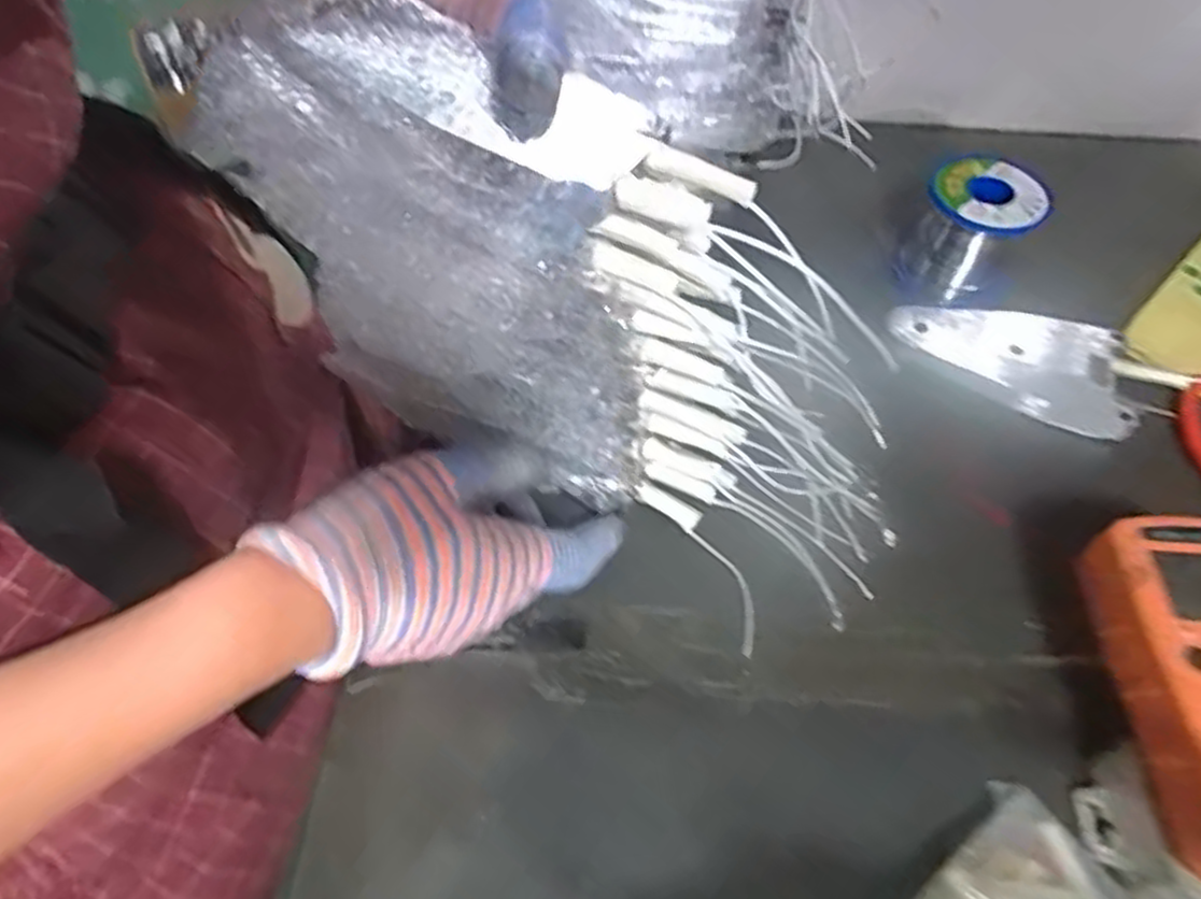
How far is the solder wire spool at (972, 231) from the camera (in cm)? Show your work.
Edges: (1024, 168), (904, 298)
Physical size ~ 10.1 cm
Size in the image = sqrt((1024 - 904)**2 + (298 - 168)**2) = 177 px
Focal length ~ 810 px
Depth = focal length * physical size / size in the image = 810 * 10.1 / 177 = 46.2 cm
